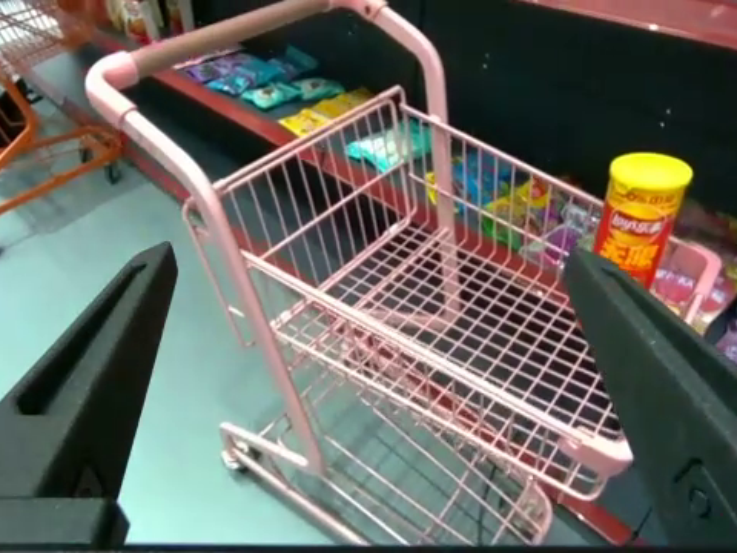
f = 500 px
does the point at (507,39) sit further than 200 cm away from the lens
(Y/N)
N
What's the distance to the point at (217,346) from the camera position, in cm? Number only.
133.5
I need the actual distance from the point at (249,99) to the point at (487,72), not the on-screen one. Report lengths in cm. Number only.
59.3
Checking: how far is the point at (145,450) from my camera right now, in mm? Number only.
1130
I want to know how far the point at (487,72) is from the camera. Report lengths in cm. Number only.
103.3
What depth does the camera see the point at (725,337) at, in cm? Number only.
72.0
